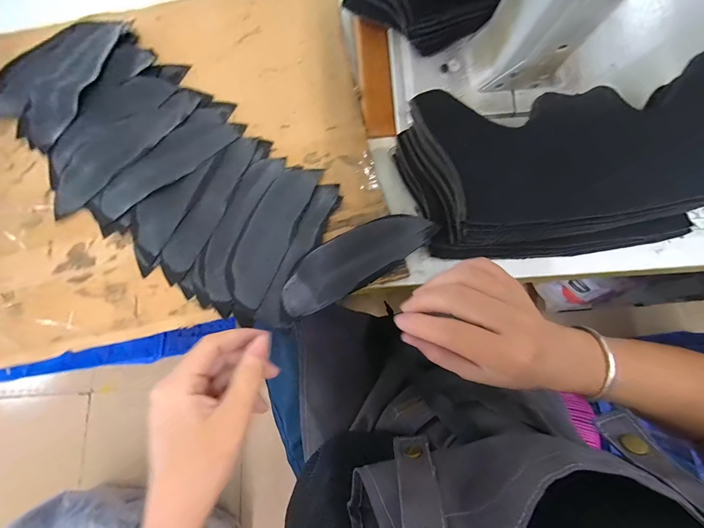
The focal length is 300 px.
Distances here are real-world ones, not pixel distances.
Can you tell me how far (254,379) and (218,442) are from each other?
4.0cm

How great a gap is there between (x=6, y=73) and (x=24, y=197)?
0.143 meters

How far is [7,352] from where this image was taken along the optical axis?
0.828 ft

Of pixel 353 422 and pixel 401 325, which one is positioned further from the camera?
pixel 353 422

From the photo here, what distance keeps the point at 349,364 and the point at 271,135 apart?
300mm

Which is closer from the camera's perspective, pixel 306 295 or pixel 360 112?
pixel 306 295

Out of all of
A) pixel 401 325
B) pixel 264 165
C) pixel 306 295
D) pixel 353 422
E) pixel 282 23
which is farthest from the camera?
pixel 353 422

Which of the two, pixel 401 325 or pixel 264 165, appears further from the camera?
pixel 264 165

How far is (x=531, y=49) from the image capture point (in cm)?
23.5

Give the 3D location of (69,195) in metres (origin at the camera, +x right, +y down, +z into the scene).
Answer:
(-0.265, -0.064, 0.280)

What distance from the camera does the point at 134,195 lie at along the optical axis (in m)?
0.277

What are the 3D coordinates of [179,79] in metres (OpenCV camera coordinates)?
(-0.176, -0.189, 0.305)

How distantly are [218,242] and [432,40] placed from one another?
265 mm

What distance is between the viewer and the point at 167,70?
1.004 feet

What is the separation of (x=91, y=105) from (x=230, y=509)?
1.092m

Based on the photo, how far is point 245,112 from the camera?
0.979 feet

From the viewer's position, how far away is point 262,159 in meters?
0.288

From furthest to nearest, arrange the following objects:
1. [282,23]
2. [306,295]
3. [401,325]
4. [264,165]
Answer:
[282,23], [264,165], [306,295], [401,325]

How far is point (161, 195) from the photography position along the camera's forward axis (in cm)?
27.8

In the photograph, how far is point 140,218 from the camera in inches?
10.75

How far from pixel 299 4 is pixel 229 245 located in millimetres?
275

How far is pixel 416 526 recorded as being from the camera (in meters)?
0.193

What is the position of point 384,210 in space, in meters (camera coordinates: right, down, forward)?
(0.030, -0.049, 0.277)
